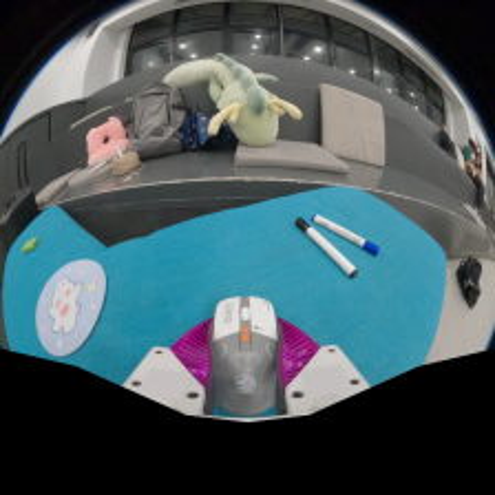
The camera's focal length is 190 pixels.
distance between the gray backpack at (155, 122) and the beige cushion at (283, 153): 667 mm
